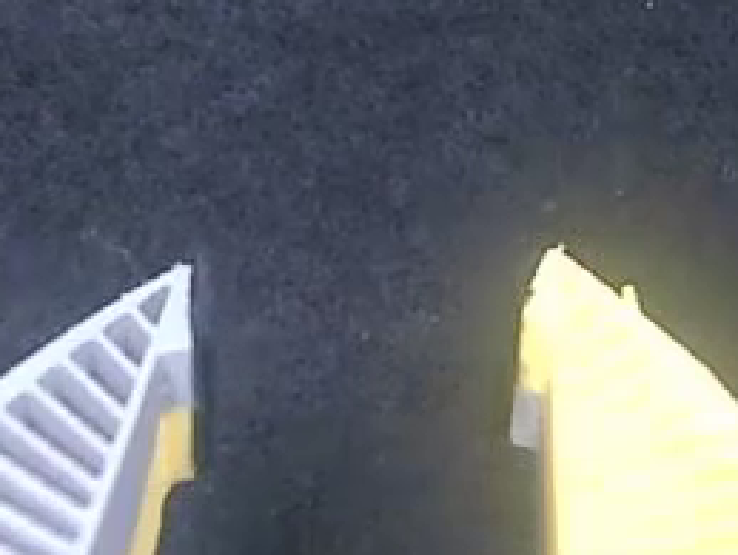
Subtracting the depth of the point at <146, 508> from that of the point at <303, 103> gives 68 mm.
The distance from the camera to the point at <115, 78> is 175 mm.
The difference in camera distance, the point at <414, 266> minus the point at <109, 530>, is 80 mm.
Comparing how far the point at <616, 547> and the point at <457, 527> are from the camera, the farther is the point at <457, 527>.
Measured point to point, the point at <457, 527> and the point at <109, 530> are 82 mm apart.
